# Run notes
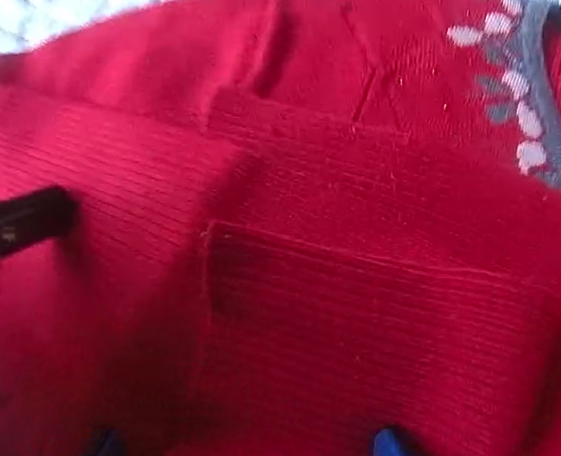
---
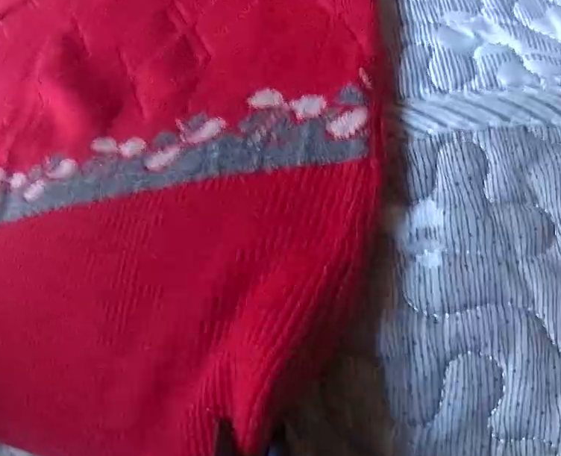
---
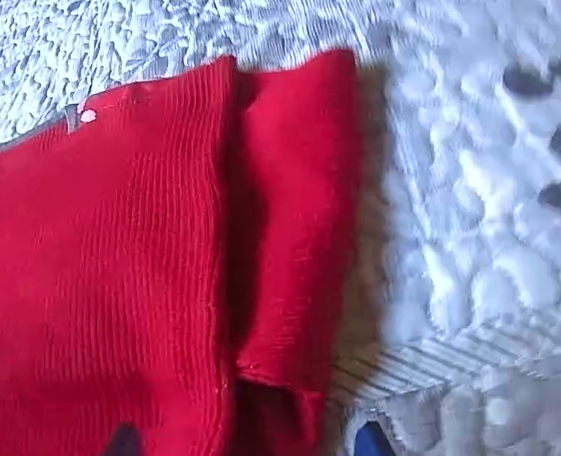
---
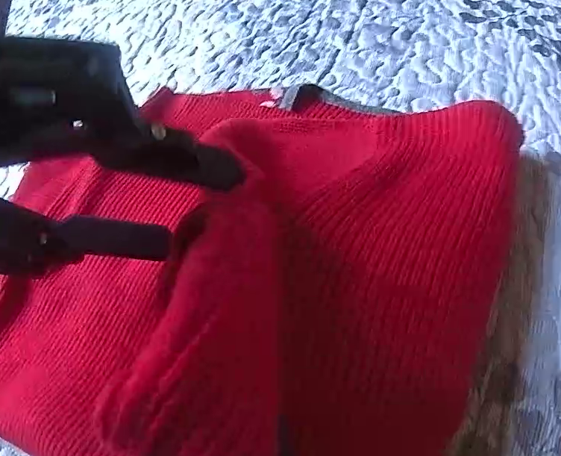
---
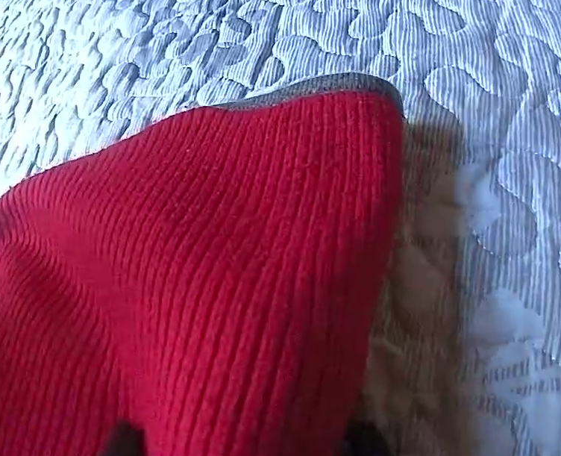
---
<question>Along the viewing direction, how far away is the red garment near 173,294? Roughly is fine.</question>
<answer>11 cm.</answer>
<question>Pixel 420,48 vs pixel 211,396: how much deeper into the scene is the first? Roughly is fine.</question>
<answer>9 cm.</answer>
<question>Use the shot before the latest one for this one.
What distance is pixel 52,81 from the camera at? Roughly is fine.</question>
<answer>11 cm.</answer>
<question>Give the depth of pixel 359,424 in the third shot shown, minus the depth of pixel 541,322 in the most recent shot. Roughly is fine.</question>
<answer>4 cm.</answer>
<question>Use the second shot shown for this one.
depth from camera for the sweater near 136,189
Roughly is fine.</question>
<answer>17 cm.</answer>
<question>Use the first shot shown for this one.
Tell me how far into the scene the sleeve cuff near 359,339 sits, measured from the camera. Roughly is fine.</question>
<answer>9 cm.</answer>
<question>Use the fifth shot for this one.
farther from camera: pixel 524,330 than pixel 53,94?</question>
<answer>Nope.</answer>
